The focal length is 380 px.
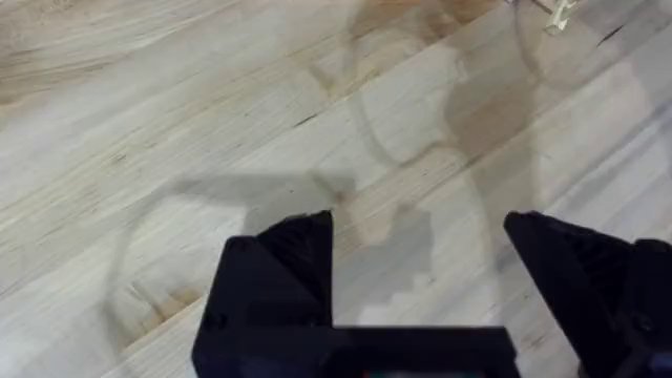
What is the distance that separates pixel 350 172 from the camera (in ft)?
1.29

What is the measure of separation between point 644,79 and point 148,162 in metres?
0.59

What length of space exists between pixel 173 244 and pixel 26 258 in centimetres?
11.8

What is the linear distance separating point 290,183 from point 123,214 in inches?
6.05

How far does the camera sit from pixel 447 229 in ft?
1.34

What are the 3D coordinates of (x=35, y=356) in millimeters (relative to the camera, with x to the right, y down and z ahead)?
(-249, 137, 320)

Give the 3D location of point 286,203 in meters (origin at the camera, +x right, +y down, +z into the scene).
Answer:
(-0.046, 0.010, 0.376)

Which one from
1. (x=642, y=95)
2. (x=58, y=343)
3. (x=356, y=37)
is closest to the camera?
(x=58, y=343)

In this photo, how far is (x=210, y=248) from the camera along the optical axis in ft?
1.17

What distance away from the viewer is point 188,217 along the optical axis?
0.36m

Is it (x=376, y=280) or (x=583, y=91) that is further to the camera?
(x=583, y=91)

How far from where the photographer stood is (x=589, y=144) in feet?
1.50

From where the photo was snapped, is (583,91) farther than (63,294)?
Yes

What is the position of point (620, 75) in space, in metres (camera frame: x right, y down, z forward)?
(0.358, -0.147, 0.477)

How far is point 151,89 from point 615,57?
1.782 feet

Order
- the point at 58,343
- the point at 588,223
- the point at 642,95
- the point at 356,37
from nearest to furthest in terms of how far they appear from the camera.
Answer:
the point at 58,343
the point at 356,37
the point at 588,223
the point at 642,95

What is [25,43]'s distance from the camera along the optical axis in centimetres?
34.3

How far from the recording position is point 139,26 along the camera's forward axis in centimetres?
36.5

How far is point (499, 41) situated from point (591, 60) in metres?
0.13

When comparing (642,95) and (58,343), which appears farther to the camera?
(642,95)

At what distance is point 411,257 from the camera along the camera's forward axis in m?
0.40

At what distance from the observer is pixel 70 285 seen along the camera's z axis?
1.086 feet

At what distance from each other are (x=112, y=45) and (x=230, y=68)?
0.354ft
